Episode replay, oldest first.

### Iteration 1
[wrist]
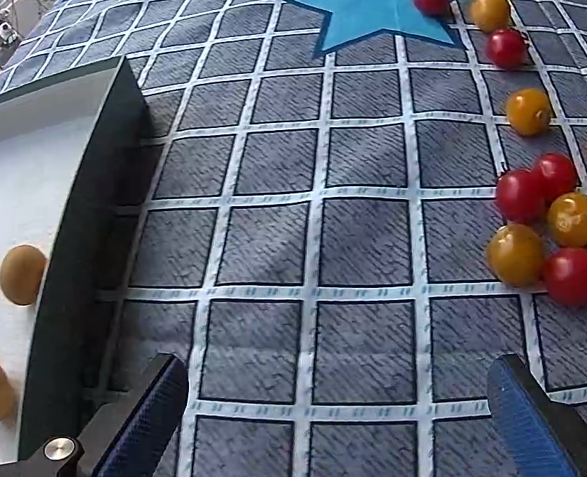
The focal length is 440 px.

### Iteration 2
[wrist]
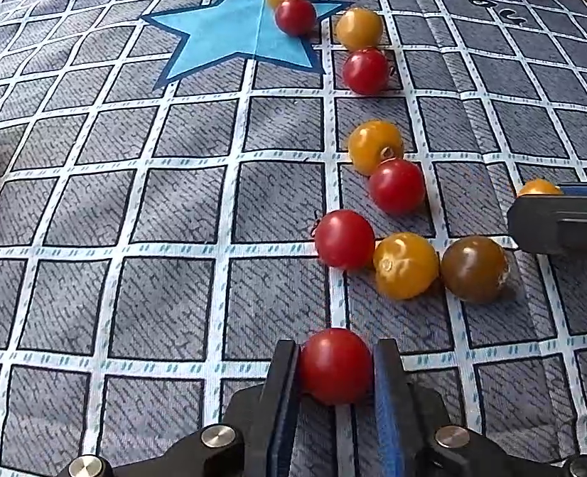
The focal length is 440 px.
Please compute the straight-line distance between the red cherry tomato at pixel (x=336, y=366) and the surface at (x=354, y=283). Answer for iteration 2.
Around 3.8 cm.
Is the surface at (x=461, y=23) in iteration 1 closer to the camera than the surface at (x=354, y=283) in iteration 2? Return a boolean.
False
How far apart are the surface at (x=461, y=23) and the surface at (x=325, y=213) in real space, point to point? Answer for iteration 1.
Around 16.3 cm.
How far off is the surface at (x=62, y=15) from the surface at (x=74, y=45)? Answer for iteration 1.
Around 9.2 cm.
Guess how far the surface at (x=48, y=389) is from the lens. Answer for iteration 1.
Around 12.7 cm.
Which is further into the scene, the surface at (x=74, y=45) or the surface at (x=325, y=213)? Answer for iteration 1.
The surface at (x=74, y=45).
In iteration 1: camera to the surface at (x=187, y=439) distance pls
Around 13.5 cm.
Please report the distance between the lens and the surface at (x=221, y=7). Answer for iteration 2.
Around 25.4 cm.
